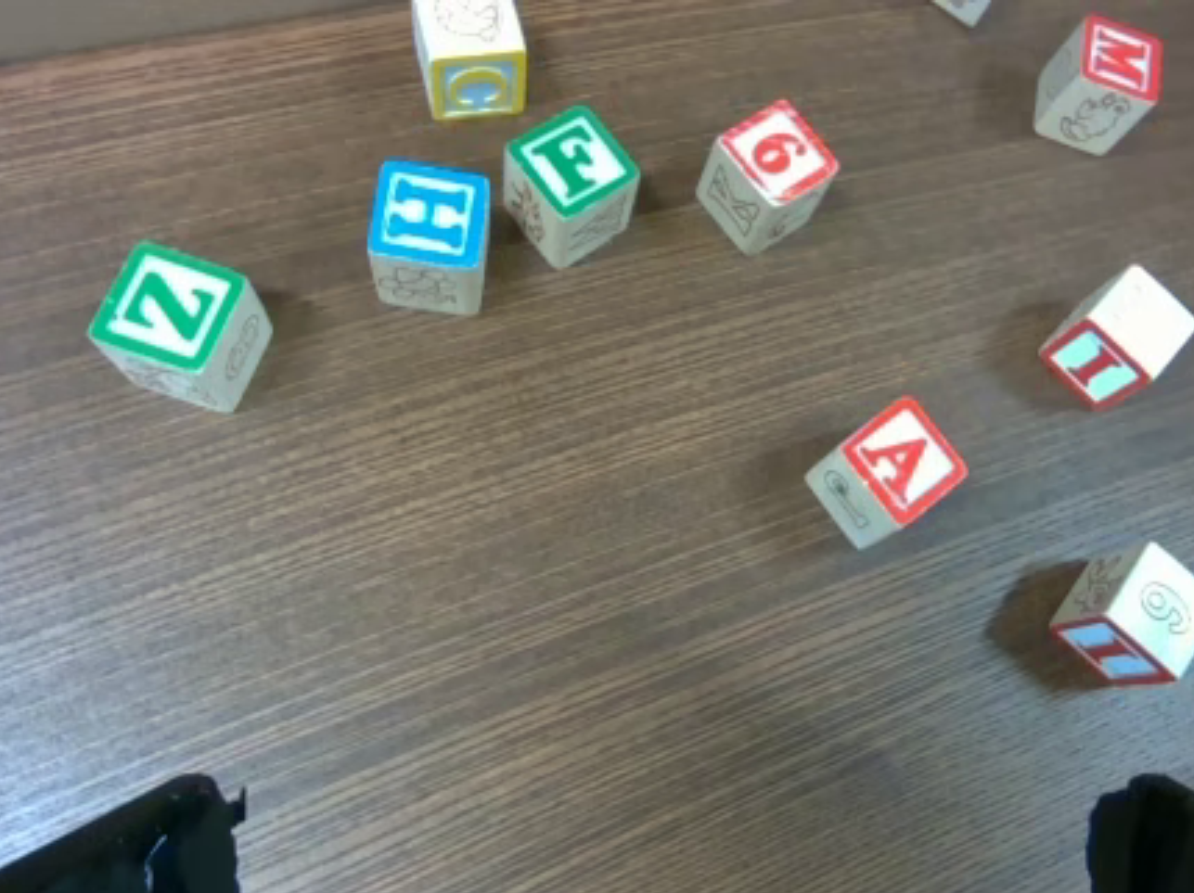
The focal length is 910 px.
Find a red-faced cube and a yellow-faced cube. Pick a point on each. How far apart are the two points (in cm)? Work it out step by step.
Red-faced cube: pixel (769, 168), depth ≈ 27.2 cm
Yellow-faced cube: pixel (460, 57), depth ≈ 26.4 cm
Offset in the image plane ≈ 9.6 cm
Depth offset = 27.2 − 26.4 = 0.8 cm
Straight-line distance = √(offset in the image plane² + depth offset²) = √(9.6² + 0.8²) = 9.6 cm
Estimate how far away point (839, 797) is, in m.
0.258
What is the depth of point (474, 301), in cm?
26.4
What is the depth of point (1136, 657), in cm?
26.2
